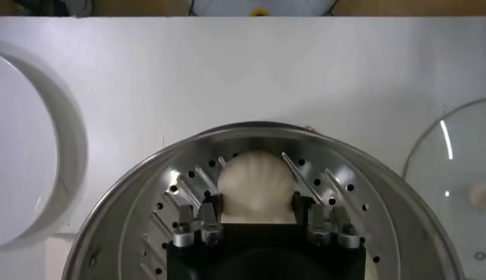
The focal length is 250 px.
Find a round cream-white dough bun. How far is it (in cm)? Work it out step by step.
Position in the image: (255, 180)
Opposite edges: (218, 187), (293, 187)
Apparent span = 293 − 218 = 75 px
Actual span ≈ 7.0 cm
Distance from the camera = focal length × actual span / apparent span = 250 × 7.0 / 75 = 23.3 cm
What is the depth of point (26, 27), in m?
0.376
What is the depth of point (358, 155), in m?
0.166
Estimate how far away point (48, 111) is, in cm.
35.8
